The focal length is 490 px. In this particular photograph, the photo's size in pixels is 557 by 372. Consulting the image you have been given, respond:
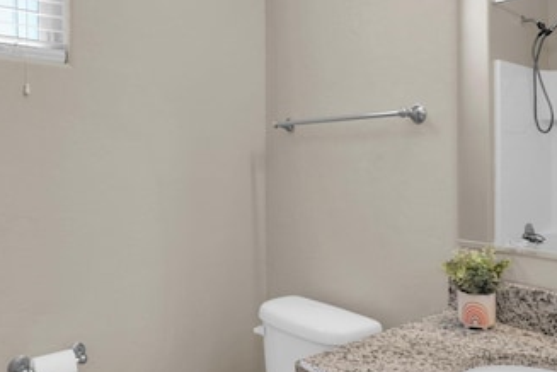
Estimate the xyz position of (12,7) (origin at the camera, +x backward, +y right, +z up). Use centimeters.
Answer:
(-147, -79, 54)

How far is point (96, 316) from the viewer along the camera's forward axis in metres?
1.62

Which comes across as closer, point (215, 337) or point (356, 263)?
point (356, 263)

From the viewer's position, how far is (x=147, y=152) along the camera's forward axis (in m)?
1.70

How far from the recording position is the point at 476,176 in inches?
49.5

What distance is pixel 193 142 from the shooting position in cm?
181

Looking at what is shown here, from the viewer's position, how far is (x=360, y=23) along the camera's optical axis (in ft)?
5.10

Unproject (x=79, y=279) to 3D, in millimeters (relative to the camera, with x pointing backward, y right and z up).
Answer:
(-1588, -622, -287)

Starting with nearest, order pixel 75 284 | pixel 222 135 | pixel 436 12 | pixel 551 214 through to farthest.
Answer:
1. pixel 551 214
2. pixel 436 12
3. pixel 75 284
4. pixel 222 135

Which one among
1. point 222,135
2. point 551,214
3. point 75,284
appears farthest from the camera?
point 222,135

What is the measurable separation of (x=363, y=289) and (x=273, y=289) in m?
0.51

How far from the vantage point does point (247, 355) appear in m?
2.00

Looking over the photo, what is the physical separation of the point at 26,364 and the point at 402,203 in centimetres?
119

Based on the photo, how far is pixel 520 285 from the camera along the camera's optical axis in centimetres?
116

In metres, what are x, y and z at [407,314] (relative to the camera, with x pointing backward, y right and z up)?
(-1.45, 0.39, -0.38)

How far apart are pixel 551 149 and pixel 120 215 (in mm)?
1300

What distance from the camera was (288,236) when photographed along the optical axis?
6.21ft

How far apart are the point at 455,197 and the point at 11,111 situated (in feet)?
4.27

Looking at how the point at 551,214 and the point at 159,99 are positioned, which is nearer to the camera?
the point at 551,214

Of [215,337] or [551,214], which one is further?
[215,337]

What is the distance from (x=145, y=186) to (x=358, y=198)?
73cm

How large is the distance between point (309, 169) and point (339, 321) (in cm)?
57

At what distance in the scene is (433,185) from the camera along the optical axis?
4.50 feet
